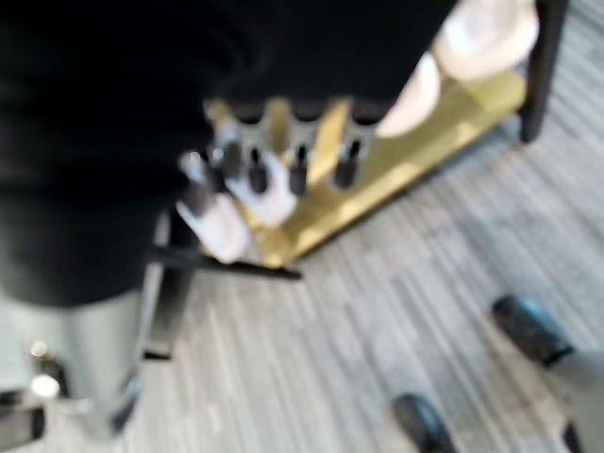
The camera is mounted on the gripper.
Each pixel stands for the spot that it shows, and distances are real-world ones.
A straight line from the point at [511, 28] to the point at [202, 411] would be 99.1 cm long.
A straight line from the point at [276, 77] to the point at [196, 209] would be 47.7 cm long.
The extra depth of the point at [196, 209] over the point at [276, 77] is 44.9 cm.
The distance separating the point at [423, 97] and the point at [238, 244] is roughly 30.6 cm.
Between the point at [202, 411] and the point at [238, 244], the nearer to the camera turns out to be the point at [238, 244].
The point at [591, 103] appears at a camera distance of 49.0 cm.
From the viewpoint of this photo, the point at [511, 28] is 28.3 cm away.
